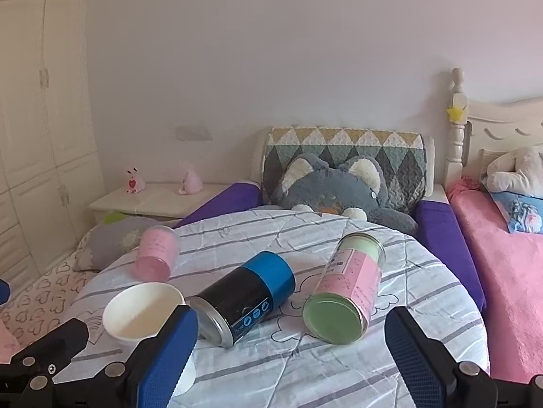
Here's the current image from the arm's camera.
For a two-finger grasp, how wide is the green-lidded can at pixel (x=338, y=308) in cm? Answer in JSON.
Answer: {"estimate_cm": 6.0}
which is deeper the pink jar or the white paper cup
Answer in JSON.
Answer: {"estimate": "pink jar"}
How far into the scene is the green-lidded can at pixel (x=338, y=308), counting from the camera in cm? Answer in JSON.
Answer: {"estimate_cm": 26.4}
